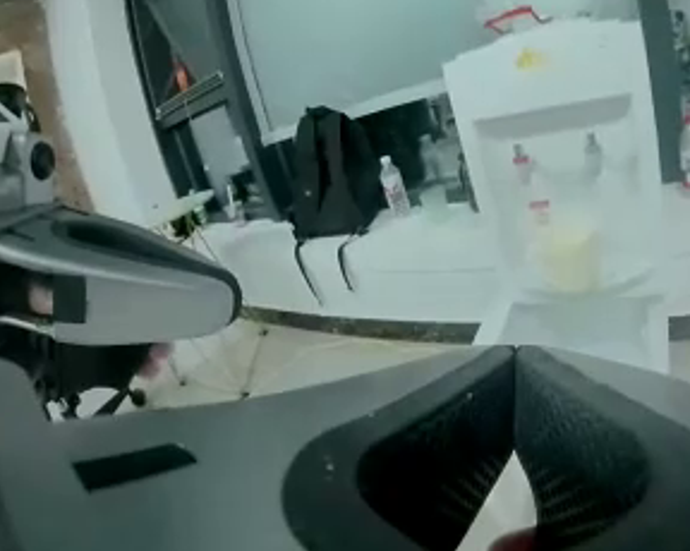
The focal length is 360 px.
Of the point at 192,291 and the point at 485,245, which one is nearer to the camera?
the point at 192,291

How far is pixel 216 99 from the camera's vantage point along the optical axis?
1798mm

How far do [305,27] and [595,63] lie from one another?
4.333 ft

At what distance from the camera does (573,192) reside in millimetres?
482

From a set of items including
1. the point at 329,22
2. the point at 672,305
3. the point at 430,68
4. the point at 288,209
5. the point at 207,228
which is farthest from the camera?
the point at 207,228

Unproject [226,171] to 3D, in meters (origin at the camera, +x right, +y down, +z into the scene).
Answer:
(-0.720, -0.572, 2.236)

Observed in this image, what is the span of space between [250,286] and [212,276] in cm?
168.5

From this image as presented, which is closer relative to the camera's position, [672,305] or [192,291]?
[192,291]

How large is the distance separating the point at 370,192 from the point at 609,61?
1.049 metres

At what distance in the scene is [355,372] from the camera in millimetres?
1331

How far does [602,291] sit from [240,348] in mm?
1585

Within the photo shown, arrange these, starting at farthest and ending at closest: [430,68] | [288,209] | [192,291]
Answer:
[288,209] > [430,68] > [192,291]

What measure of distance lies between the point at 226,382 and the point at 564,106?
5.160ft

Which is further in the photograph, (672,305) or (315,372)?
(315,372)

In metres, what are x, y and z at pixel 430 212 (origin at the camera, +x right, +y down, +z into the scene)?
(0.253, -0.191, 1.112)

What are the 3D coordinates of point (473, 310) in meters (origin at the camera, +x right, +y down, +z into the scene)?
(0.374, 0.118, 1.088)

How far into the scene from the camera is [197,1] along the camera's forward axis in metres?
1.667

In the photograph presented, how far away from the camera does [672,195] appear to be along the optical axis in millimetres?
676

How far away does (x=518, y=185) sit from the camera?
0.534 metres

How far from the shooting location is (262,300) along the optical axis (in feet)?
5.944

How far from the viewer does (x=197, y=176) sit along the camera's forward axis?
245.6 cm

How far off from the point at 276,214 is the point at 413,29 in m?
1.094

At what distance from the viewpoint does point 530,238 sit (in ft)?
1.876
